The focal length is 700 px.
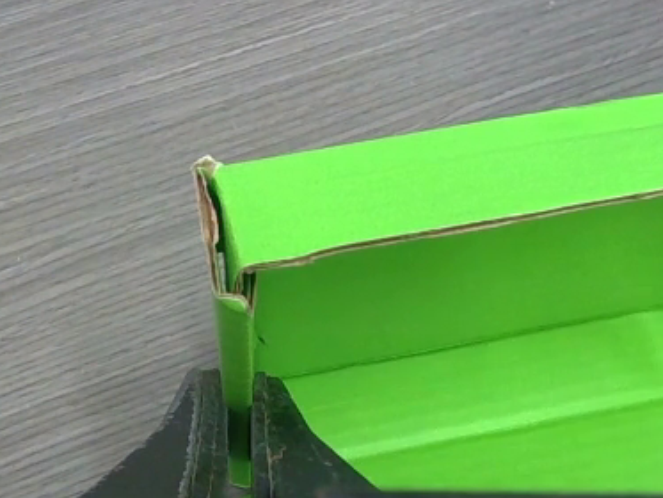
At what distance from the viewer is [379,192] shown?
0.103m

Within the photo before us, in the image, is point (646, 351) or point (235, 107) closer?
point (646, 351)

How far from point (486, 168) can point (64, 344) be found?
0.117m

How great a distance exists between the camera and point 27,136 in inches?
8.15

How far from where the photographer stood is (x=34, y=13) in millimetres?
236

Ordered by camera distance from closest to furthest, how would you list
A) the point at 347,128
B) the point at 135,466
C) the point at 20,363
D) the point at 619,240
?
the point at 135,466, the point at 619,240, the point at 20,363, the point at 347,128

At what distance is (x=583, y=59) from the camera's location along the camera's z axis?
0.239 metres

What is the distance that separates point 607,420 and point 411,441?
46mm

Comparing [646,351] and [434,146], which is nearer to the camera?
[434,146]

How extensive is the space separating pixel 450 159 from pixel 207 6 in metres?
0.163

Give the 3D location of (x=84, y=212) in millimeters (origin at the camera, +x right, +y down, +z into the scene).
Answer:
(-70, -10, 194)

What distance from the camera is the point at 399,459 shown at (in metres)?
0.157

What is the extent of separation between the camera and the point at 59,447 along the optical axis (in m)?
0.157

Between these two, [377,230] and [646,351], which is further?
[646,351]

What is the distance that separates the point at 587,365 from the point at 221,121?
0.406ft

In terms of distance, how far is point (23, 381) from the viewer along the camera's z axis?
16.5 cm

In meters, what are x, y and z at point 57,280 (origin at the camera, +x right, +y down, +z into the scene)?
(-0.074, 0.008, 0.181)

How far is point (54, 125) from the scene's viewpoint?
21.0cm

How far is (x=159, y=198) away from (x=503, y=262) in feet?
0.341

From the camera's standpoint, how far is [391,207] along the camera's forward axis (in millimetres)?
101

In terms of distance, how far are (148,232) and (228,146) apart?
37mm

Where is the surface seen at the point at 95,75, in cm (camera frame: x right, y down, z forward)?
(-7.6, -5.6, 22.2)

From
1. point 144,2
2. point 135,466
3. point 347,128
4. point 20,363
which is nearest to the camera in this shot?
point 135,466
